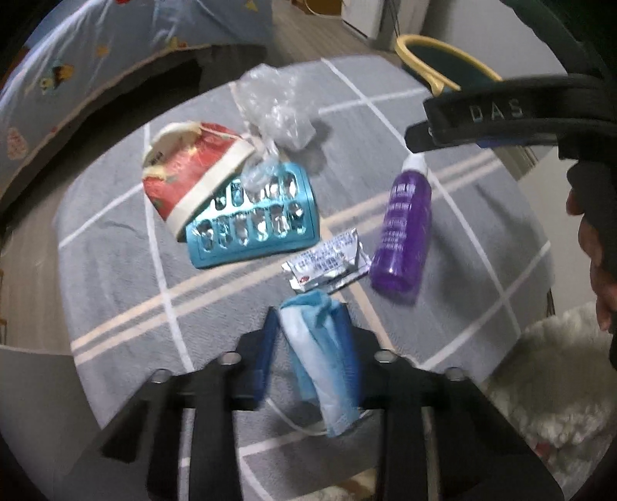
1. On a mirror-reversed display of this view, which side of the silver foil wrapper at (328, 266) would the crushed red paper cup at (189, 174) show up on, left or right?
right
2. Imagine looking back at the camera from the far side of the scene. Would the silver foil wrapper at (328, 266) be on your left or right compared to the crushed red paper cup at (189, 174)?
left
